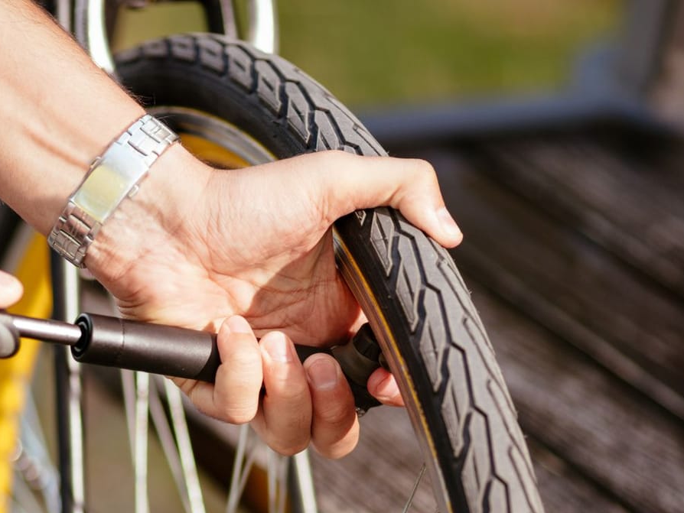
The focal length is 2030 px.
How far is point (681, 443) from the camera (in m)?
1.285
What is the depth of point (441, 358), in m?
0.748
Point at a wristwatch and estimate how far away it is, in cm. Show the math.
Position in the image: (109, 186)
Edges: (58, 251), (159, 121)
Size in the image = sqrt((159 - 58)**2 + (251 - 121)**2) = 165 px
Actual size ~ 7.0 cm
Depth = focal length * actual size / size in the image = 2030 * 7.0 / 165 = 86.1 cm
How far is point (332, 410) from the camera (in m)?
0.839
